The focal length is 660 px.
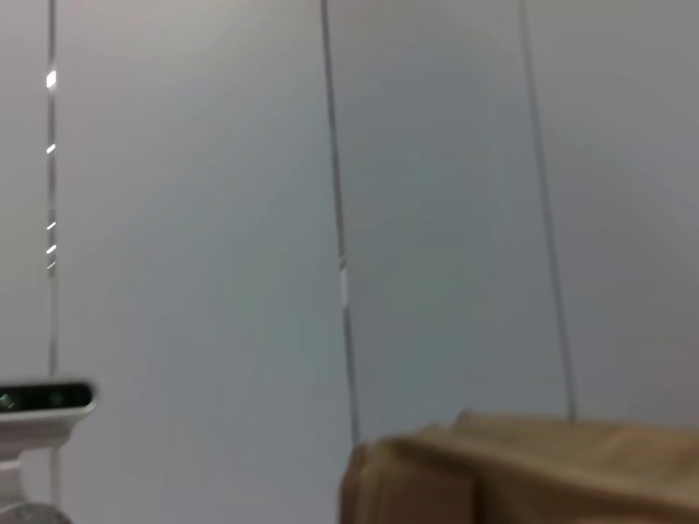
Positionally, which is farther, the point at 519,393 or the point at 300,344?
the point at 300,344

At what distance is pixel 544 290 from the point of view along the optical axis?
0.697 m

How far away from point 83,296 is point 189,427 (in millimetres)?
188

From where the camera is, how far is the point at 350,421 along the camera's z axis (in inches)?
32.80

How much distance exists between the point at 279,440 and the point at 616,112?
52.1 cm

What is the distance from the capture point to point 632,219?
2.018ft

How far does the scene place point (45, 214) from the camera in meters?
0.729

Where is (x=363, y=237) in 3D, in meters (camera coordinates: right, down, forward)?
(0.009, -0.035, 0.877)

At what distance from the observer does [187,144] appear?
80.3 cm

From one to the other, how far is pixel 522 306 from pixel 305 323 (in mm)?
271

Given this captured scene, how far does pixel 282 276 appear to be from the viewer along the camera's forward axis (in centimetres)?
83.0

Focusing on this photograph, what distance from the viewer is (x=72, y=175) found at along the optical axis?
74.6 centimetres

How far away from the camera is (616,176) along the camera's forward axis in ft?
2.069

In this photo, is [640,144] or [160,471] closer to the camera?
[640,144]

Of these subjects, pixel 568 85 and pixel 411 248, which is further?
pixel 411 248

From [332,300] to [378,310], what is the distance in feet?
0.210

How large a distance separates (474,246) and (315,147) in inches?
9.92

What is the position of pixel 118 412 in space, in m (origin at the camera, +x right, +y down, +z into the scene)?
(-0.261, 0.163, 0.731)

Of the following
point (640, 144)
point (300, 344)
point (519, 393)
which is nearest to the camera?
point (640, 144)

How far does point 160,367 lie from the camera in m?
0.754

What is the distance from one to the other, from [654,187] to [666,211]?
25 mm

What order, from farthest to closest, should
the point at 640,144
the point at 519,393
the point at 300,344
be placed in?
the point at 300,344 > the point at 519,393 > the point at 640,144

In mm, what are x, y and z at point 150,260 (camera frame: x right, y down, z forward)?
(-238, -4, 766)
